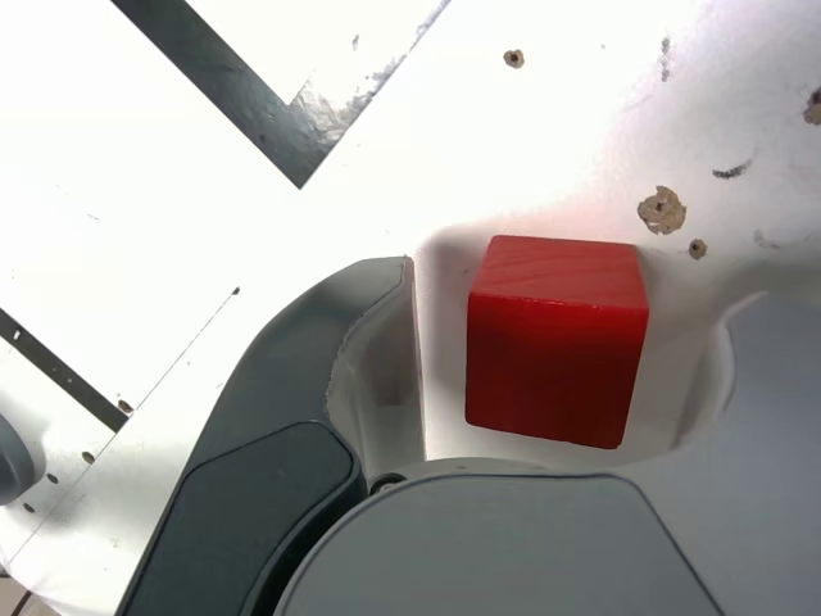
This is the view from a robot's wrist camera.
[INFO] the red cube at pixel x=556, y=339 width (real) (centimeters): 3.9
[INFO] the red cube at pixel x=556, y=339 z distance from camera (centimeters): 11.5
